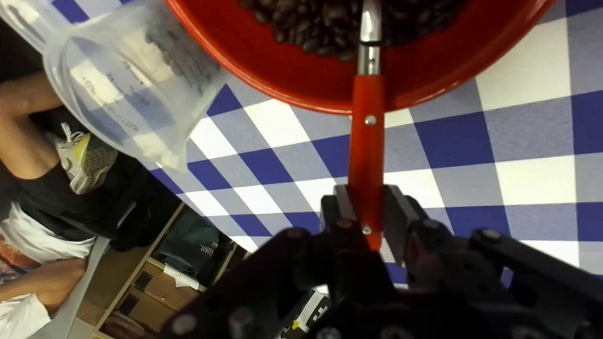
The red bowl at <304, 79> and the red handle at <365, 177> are 6.5cm apart.
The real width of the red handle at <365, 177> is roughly 1.5cm.
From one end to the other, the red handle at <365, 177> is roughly 6.7cm.
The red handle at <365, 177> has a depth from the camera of 15.6cm.
